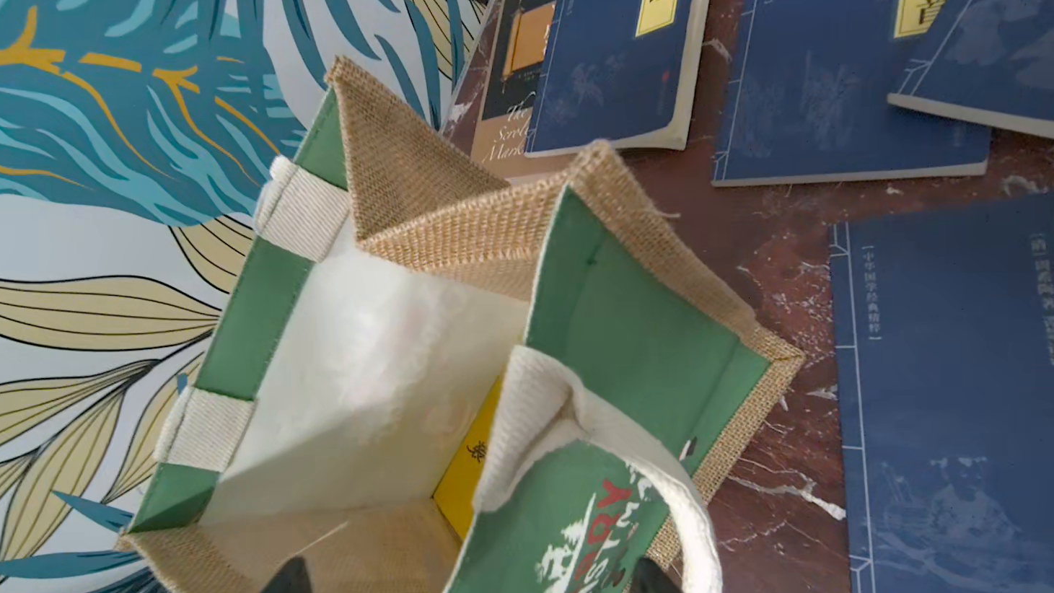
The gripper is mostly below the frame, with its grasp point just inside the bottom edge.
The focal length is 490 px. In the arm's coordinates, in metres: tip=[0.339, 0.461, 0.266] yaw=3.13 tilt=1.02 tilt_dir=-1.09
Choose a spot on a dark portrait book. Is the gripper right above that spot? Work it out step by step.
Dark portrait book: at (993, 72)
Where the gripper would land: (732, 541)
Gap right in the image ≈ 0.161 m
Gap up in the image ≈ 0.203 m
Image right, in the arm's axes = (cos(yaw), sin(yaw)) = (cos(3.13), sin(3.13)) = (-1.000, 0.012)
Image up, in the arm's axes = (-sin(yaw), cos(yaw)) = (-0.012, -1.000)
Move = gap right × image right + gap up × image up = 0.161 × (-1.000, 0.012) + 0.203 × (-0.012, -1.000) = (-0.163, -0.201) m
Target = tip + move = (0.339, 0.461) + (-0.163, -0.201) = (0.176, 0.260) m
Length of the move = √((-0.163)² + (-0.201)²) = 0.259 m
Lined up (within 0.02 m)? 0.259 ≥ 0.02, so no
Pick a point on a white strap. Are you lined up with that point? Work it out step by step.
White strap: at (301, 211)
Where the gripper would land: (732, 541)
Gap right in the image ≈ -0.119 m
Gap up in the image ≈ 0.137 m
Image right, in the arm's axes = (cos(yaw), sin(yaw)) = (cos(3.13), sin(3.13)) = (-1.000, 0.012)
Image up, in the arm's axes = (-sin(yaw), cos(yaw)) = (-0.012, -1.000)
Move = gap right × image right + gap up × image up = -0.119 × (-1.000, 0.012) + 0.137 × (-0.012, -1.000) = (0.117, -0.138) m
Target = tip + move = (0.339, 0.461) + (0.117, -0.138) = (0.456, 0.323) m
Length of the move = √(0.117² + (-0.138)²) = 0.181 m
Lined up (within 0.02 m)? 0.181 ≥ 0.02, so no
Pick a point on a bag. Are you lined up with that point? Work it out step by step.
Bag: at (340, 394)
Where the gripper would land: (732, 541)
Gap right in the image ≈ -0.168 m
Gap up in the image ≈ 0.074 m
Image right, in the arm's axes = (cos(yaw), sin(yaw)) = (cos(3.13), sin(3.13)) = (-1.000, 0.012)
Image up, in the arm's axes = (-sin(yaw), cos(yaw)) = (-0.012, -1.000)
Move = gap right × image right + gap up × image up = -0.168 × (-1.000, 0.012) + 0.074 × (-0.012, -1.000) = (0.167, -0.076) m
Target = tip + move = (0.339, 0.461) + (0.167, -0.076) = (0.506, 0.385) m
Length of the move = √(0.167² + (-0.076)²) = 0.183 m
Lined up (within 0.02 m)? 0.183 ≥ 0.02, so no
